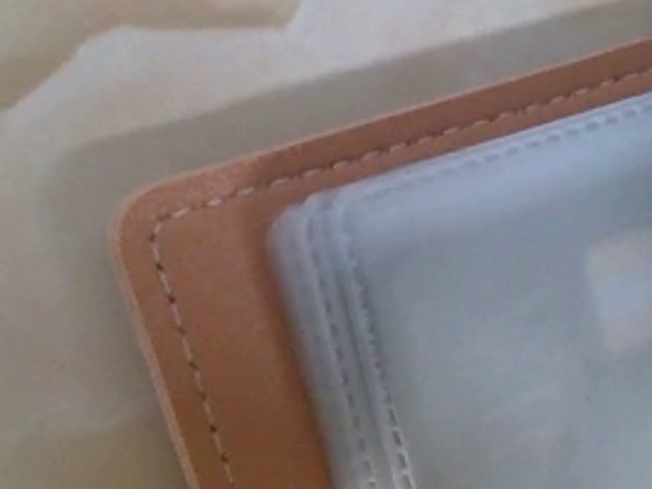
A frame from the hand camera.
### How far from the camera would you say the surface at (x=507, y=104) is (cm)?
Its depth is about 9.8 centimetres.

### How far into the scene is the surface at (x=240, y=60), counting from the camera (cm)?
The surface at (x=240, y=60) sits about 9.2 centimetres away.

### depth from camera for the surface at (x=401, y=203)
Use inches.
Roughly 3.4 inches from the viewpoint.

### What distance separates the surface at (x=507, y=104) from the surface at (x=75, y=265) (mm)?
That's roughly 45 millimetres.

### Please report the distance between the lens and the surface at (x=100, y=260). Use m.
Roughly 0.088 metres from the viewpoint.

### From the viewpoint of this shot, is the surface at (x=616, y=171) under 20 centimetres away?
Yes

